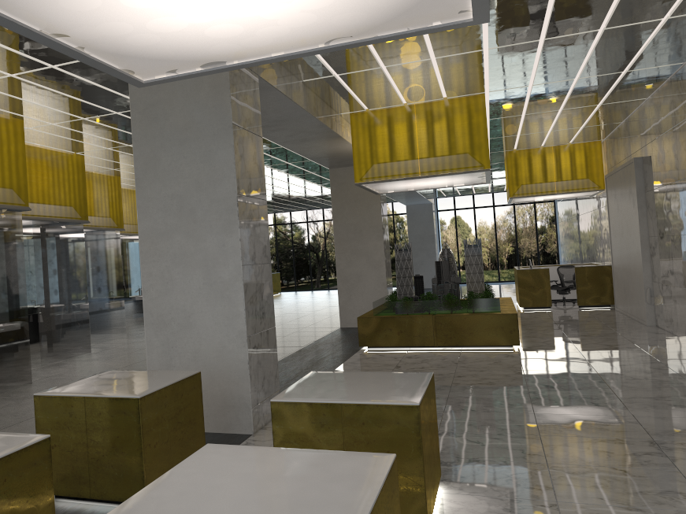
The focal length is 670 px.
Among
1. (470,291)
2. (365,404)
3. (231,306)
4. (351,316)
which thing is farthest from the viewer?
(351,316)

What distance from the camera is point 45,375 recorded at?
49.0 feet

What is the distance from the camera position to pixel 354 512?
133 inches

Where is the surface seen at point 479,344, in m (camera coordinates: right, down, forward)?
(3.07, 2.04, 16.87)

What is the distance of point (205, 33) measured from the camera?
16.3 ft

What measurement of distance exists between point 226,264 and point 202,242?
489 mm

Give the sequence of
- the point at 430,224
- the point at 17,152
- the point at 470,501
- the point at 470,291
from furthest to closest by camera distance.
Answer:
the point at 430,224
the point at 470,291
the point at 17,152
the point at 470,501

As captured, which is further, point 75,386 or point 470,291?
point 470,291

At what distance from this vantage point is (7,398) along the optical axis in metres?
12.2

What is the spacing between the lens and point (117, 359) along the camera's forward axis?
679 inches

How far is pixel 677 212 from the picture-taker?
676 inches

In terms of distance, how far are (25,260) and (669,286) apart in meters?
18.8

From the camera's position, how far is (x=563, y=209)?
1646 inches

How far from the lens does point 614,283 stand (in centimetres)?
2519

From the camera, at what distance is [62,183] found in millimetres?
17771

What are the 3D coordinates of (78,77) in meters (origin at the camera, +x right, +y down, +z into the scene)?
(-4.66, -3.23, 11.34)

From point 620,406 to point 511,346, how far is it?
6309 millimetres

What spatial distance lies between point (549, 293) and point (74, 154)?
689 inches

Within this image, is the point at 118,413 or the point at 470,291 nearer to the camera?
the point at 118,413

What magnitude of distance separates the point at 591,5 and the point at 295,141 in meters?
7.74

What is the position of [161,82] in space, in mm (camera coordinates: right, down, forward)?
(-1650, -1626, 6027)

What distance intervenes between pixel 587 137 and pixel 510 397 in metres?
16.0

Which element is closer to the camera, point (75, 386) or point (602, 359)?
point (75, 386)
